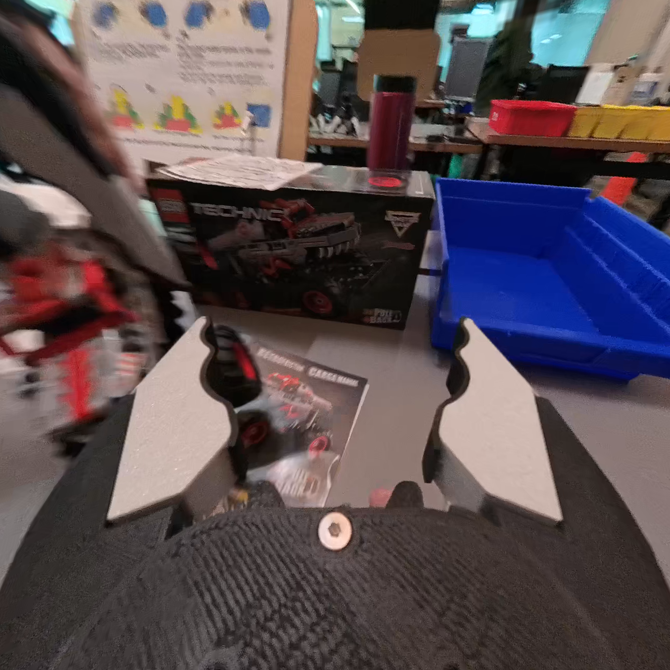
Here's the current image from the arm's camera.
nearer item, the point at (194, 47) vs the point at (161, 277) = The point at (161, 277).
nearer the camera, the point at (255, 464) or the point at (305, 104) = The point at (255, 464).
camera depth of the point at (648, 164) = 51 in.
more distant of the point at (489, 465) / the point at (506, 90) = The point at (506, 90).
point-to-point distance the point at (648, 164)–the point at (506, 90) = 75 in.
